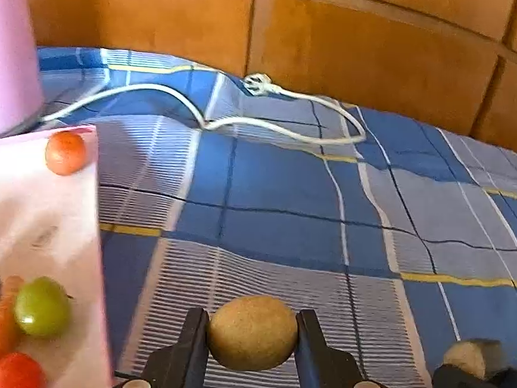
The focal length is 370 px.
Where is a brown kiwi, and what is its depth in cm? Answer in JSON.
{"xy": [251, 334], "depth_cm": 10.5}
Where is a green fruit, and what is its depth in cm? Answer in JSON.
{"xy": [43, 307], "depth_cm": 16.1}
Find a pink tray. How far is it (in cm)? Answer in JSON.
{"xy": [15, 201], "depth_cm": 25.4}
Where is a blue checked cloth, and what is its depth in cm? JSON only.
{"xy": [372, 189], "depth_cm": 34.1}
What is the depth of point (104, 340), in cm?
15.6
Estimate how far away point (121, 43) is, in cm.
45.1
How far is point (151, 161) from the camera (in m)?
0.32
